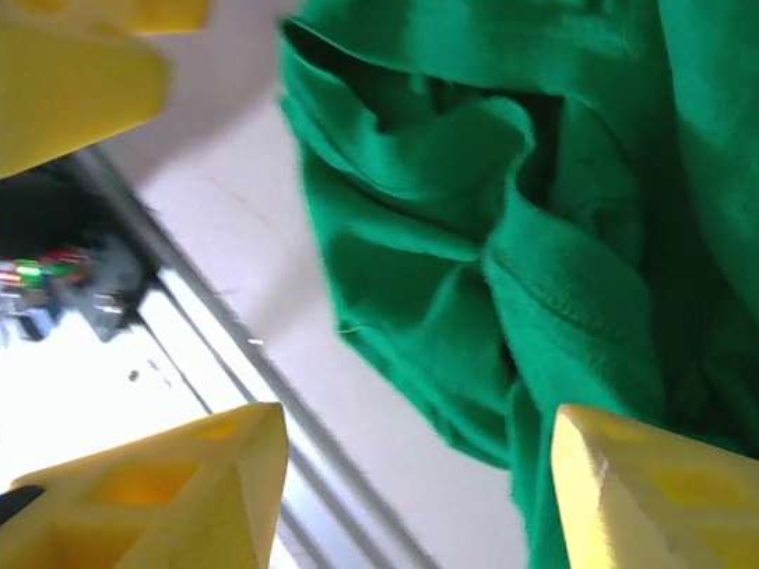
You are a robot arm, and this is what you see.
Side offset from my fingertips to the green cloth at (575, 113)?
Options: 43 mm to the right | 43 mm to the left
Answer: 43 mm to the right
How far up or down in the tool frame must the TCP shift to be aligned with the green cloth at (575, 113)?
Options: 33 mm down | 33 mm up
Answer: 33 mm up
